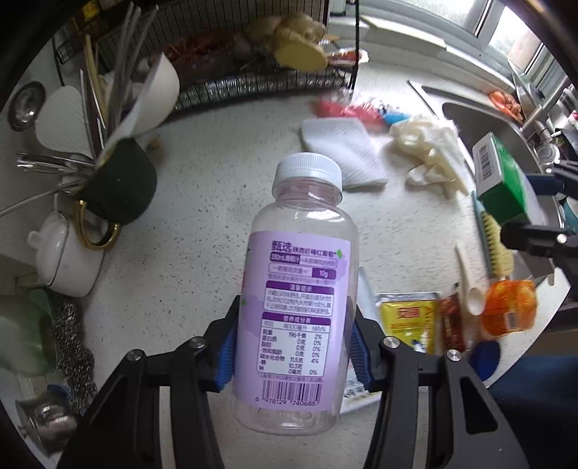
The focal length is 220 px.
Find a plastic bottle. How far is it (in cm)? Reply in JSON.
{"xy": [300, 277], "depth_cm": 8.5}
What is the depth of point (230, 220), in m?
0.19
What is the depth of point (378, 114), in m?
0.22
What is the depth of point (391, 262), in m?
0.19
